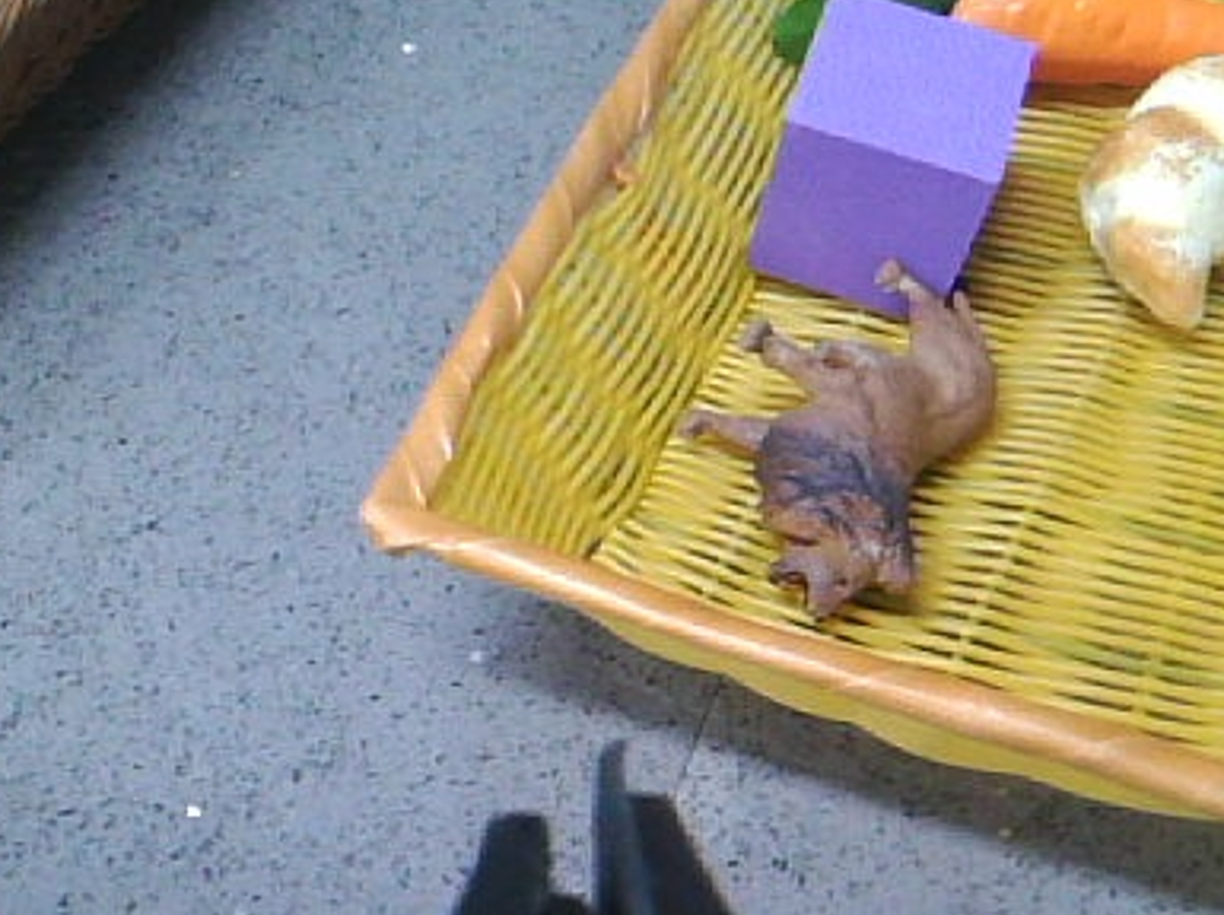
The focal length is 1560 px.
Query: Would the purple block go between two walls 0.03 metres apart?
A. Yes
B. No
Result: B.
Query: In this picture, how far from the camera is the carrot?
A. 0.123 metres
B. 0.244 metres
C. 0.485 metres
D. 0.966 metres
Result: C.
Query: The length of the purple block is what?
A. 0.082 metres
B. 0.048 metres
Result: A.
